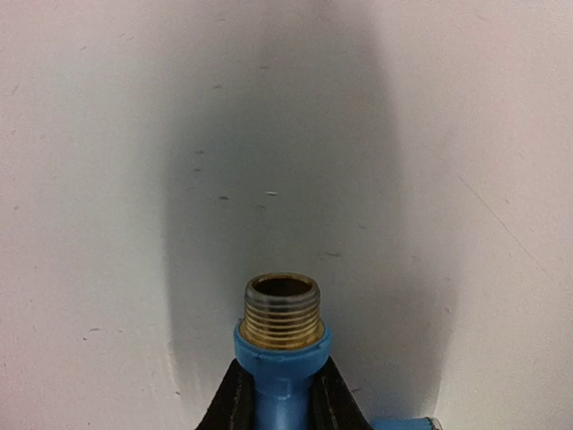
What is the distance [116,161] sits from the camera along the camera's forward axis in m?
0.10

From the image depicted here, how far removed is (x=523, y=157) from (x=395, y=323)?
7.8 cm

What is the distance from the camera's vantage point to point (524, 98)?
0.09m

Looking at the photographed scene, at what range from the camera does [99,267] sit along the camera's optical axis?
0.11 metres

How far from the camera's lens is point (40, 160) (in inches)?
4.33

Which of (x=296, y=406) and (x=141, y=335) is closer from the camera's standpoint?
(x=296, y=406)

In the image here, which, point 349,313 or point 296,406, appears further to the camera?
point 349,313

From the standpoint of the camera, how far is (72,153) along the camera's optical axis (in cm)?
10.7

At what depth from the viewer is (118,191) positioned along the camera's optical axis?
106 millimetres

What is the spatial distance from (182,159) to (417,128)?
0.08 m

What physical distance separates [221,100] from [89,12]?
0.286 ft

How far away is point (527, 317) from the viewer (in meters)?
0.09

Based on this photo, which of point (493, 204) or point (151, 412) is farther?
point (151, 412)

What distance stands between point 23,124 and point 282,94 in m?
0.13

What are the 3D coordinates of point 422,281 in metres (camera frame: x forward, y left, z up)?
(0.096, -0.048, -0.023)

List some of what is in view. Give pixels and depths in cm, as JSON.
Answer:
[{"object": "blue tap", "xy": [281, 360], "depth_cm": 7.5}]

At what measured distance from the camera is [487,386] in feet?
0.32

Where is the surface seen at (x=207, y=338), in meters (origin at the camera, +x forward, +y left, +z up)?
(0.107, 0.027, -0.045)
